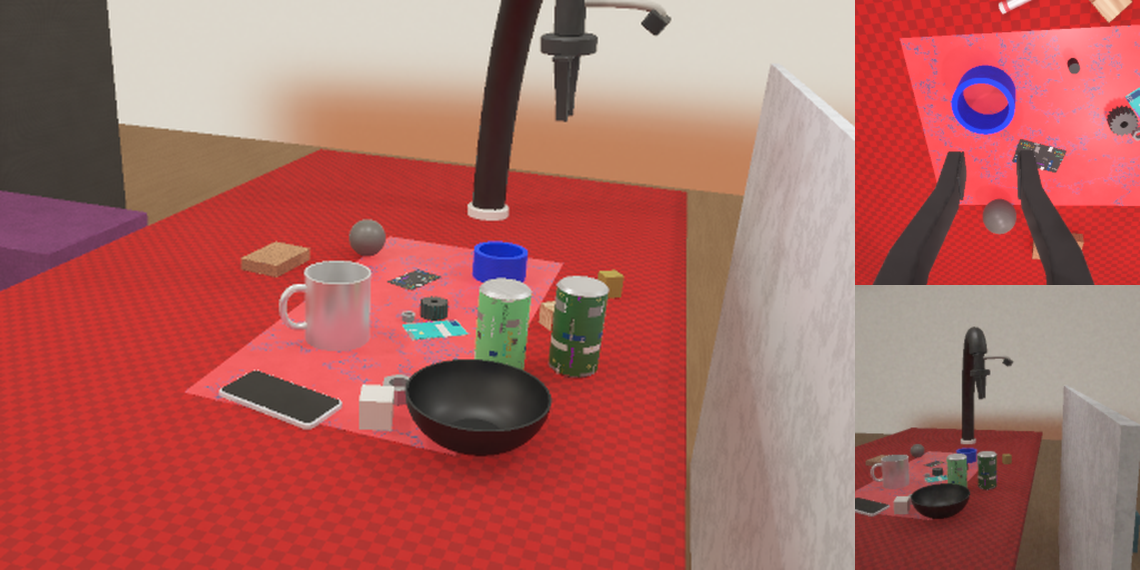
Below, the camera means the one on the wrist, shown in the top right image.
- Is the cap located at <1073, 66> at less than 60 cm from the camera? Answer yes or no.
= yes
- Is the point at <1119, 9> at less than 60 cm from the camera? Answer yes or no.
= yes
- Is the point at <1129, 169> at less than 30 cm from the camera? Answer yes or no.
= no
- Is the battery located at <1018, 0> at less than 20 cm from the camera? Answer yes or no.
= no
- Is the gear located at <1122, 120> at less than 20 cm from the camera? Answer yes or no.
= no
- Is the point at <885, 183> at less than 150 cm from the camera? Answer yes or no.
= yes
